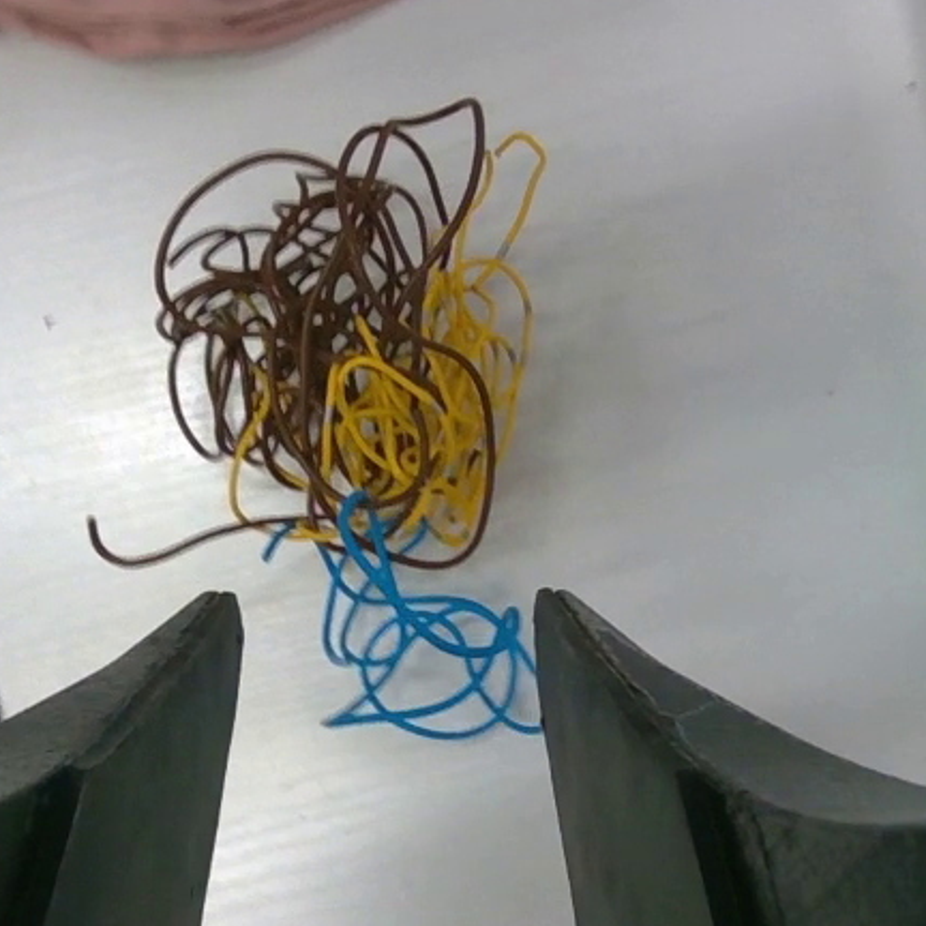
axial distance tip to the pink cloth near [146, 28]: 15.9 cm
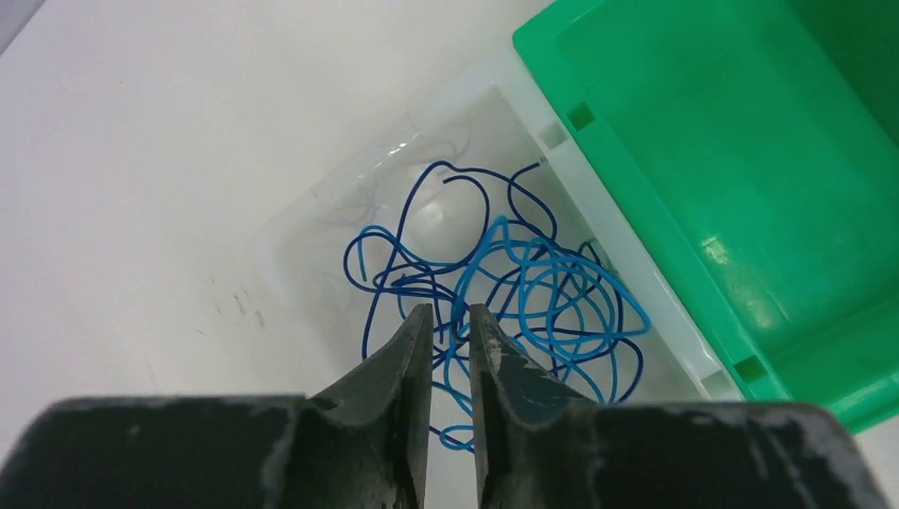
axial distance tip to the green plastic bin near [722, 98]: 9.7 cm
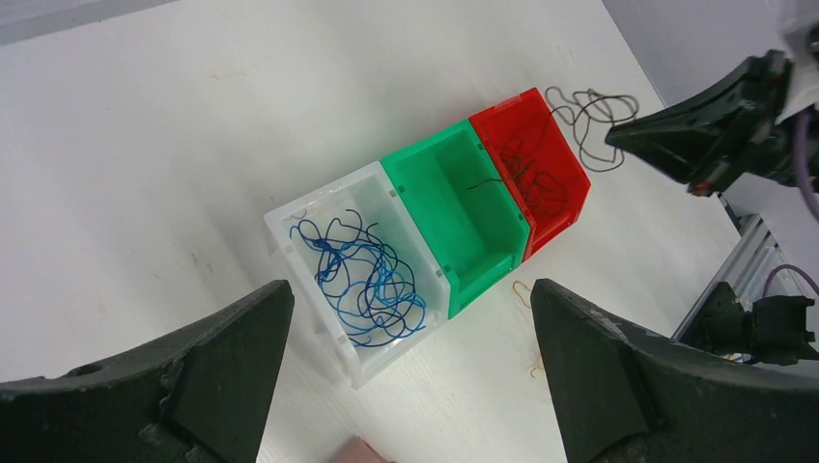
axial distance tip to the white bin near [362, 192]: 22.5 cm
